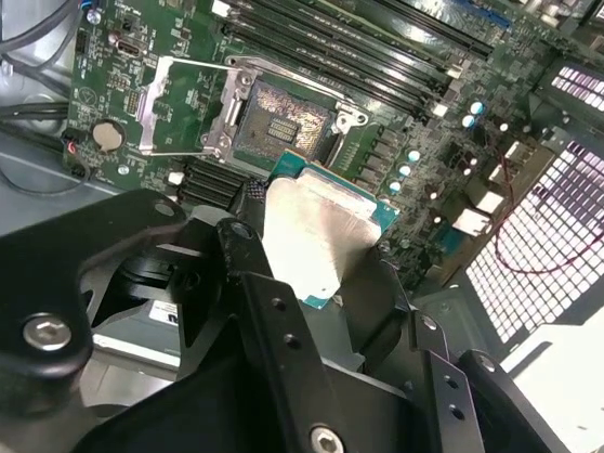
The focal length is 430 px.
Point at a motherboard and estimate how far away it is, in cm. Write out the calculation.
Position in the image: (397, 94)
Edges: (89, 18), (494, 156)
Apparent span = sqrt((494 - 89)**2 + (156 - 18)**2) = 428 px
Actual span ~ 28.2 cm
Depth = focal length * actual span / apparent span = 430 * 28.2 / 428 = 28.3 cm
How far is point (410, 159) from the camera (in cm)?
30.2
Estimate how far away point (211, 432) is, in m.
0.064
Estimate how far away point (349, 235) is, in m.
0.148
